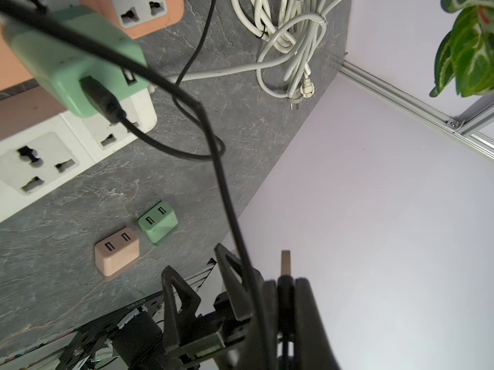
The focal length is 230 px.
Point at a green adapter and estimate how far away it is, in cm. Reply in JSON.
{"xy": [159, 222], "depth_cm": 30.4}
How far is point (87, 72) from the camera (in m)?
0.101
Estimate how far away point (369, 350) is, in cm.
62.1
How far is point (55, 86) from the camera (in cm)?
9.7
